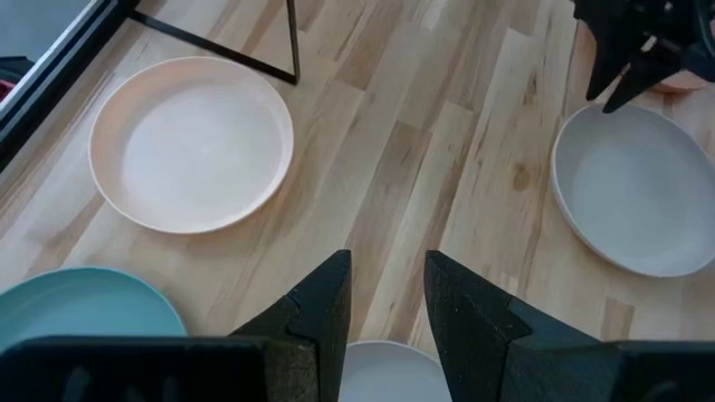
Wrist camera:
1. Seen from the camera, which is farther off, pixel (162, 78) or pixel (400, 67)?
In this photo, of pixel (162, 78) and pixel (400, 67), the more distant one is pixel (400, 67).
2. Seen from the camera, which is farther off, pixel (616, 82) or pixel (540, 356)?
In this photo, of pixel (616, 82) and pixel (540, 356), the more distant one is pixel (616, 82).
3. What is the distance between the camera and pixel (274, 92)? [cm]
The photo places pixel (274, 92) at a depth of 37.4cm.
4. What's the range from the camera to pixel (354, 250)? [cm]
In this image, the depth of pixel (354, 250) is roughly 35.3cm.
